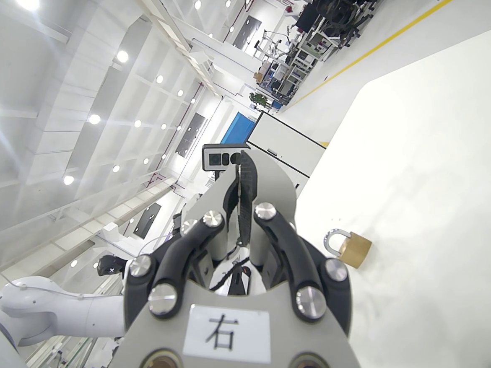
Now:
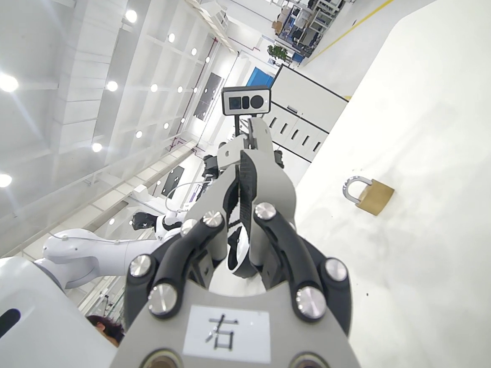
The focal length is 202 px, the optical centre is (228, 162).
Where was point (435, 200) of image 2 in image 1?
[411, 257]
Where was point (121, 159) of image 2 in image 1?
[95, 193]
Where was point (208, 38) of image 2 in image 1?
[195, 82]
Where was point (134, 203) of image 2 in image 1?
[101, 243]
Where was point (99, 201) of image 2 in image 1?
[62, 240]
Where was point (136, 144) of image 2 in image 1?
[112, 178]
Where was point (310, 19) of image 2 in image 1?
[288, 73]
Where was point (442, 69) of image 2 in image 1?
[405, 131]
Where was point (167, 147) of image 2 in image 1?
[145, 183]
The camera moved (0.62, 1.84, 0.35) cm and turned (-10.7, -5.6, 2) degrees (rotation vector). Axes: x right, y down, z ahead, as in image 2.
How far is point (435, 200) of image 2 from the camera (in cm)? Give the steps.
Match in image 1: (411, 257)
Lens distortion: too large to triangulate
Depth ≈ 19.7 cm
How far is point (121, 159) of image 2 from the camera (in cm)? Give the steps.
Match in image 1: (95, 193)
Lens distortion: too large to triangulate
Depth ≈ 488.9 cm
